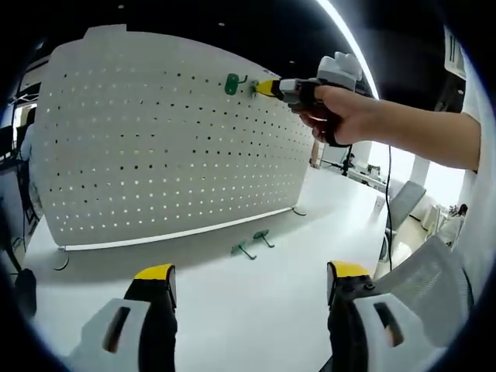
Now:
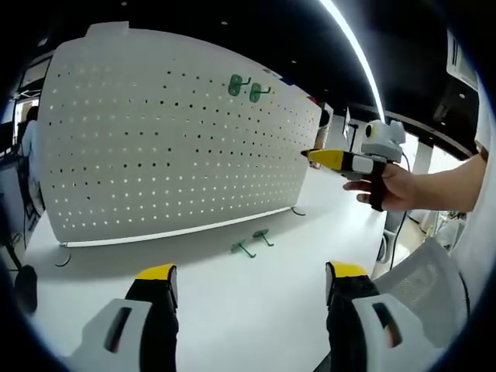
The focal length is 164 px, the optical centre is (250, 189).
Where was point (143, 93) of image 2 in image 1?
[140, 94]
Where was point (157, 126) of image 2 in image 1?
[154, 128]
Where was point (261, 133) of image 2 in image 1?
[259, 133]
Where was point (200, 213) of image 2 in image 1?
[198, 215]
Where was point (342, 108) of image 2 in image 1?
hidden
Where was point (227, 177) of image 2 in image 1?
[225, 178]
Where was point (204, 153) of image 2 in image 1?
[202, 154]
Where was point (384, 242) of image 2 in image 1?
[386, 241]
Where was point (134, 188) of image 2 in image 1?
[131, 191]
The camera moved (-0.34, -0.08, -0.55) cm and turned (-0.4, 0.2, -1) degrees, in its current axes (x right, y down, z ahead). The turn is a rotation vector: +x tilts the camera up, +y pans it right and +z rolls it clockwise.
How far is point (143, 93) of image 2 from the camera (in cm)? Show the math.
Same point in image 1: (140, 94)
Lens distortion: too large to triangulate
Depth ≈ 17.7 cm
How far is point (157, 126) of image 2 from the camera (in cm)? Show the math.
Same point in image 1: (154, 128)
Lens distortion: too large to triangulate
Depth ≈ 21.7 cm
